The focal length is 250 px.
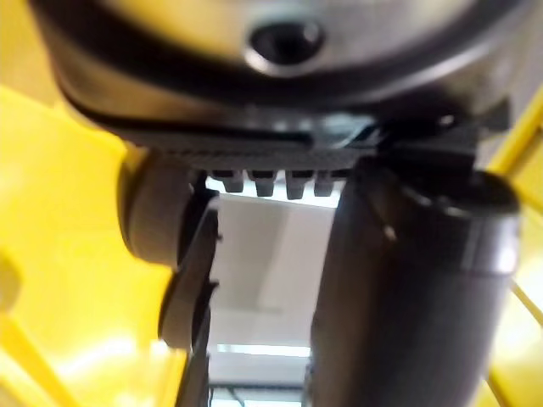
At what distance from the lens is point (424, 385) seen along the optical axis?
0.045 meters

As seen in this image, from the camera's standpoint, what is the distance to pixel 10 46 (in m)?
0.097

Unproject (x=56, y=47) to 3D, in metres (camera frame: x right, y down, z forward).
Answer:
(-0.037, -0.028, 0.041)

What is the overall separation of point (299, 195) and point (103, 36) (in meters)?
0.105

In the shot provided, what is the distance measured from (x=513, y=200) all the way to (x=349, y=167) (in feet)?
0.135

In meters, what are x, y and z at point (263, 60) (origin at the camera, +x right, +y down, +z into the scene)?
(-0.003, -0.028, 0.045)

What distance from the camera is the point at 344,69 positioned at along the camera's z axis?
0.151ft

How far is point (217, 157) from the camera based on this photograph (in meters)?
0.072

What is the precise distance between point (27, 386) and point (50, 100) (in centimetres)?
15.5

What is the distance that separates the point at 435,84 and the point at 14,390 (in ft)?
0.719

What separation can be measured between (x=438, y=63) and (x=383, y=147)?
0.019m

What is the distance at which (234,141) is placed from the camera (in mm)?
64

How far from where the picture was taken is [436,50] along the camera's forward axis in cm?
3.9

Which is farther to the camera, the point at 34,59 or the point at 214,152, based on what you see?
the point at 34,59

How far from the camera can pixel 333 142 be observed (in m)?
0.060

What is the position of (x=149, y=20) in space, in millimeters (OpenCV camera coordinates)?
(-20, -30, 38)

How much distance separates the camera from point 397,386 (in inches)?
1.86

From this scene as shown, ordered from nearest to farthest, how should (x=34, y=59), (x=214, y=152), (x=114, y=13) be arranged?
1. (x=114, y=13)
2. (x=214, y=152)
3. (x=34, y=59)

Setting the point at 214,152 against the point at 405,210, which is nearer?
the point at 405,210

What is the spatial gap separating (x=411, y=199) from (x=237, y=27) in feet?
0.124

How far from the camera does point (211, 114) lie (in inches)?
2.06

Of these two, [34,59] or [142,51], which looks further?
[34,59]

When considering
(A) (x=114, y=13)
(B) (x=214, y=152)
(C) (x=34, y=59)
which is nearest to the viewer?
(A) (x=114, y=13)
